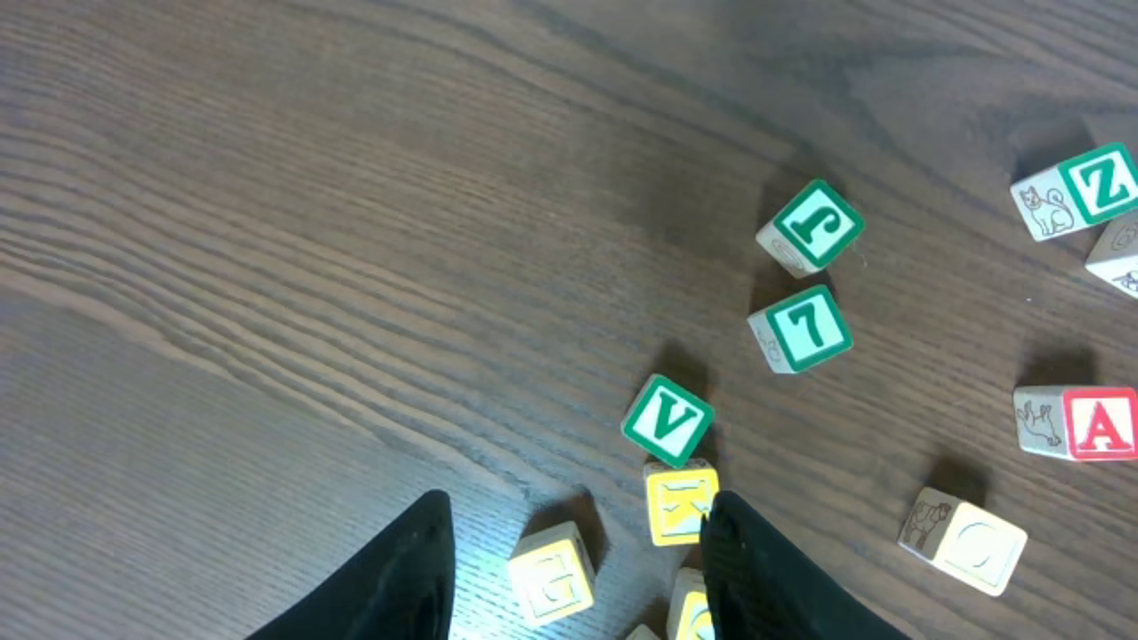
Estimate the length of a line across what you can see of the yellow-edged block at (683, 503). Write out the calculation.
Real size ≈ 3.0 cm
Edges: (680, 470), (687, 542)
Apparent size = sqrt((687 - 680)^2 + (542 - 470)^2) = 72 px
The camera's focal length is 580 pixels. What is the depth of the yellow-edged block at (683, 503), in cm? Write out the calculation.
Depth = focal length * real size / apparent size = 580 * 3.0 / 72 = 24.2 cm
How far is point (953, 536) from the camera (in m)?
0.237
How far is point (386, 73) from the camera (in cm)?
30.1
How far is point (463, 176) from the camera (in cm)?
29.4
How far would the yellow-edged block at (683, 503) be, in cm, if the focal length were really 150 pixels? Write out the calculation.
Depth = focal length * real size / apparent size = 150 * 3.0 / 72 = 6.2 cm
